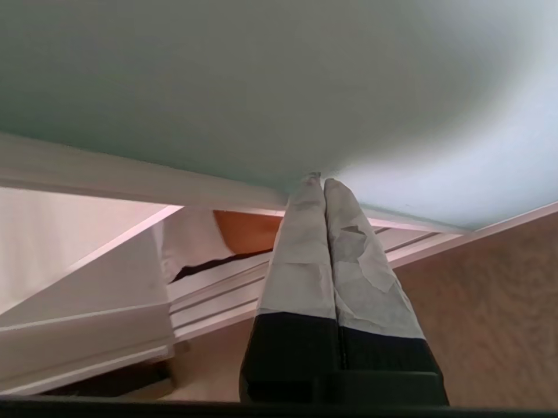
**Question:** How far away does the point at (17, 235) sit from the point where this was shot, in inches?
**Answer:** Close to 18.7 in.

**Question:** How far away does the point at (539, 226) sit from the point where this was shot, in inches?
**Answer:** Close to 25.4 in.

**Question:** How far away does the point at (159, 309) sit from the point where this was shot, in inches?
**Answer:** Close to 38.3 in.

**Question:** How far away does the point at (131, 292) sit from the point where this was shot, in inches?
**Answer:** Close to 36.5 in.

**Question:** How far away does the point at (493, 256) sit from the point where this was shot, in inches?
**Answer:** Close to 26.7 in.

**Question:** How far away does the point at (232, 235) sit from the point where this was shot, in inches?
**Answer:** Close to 29.6 in.

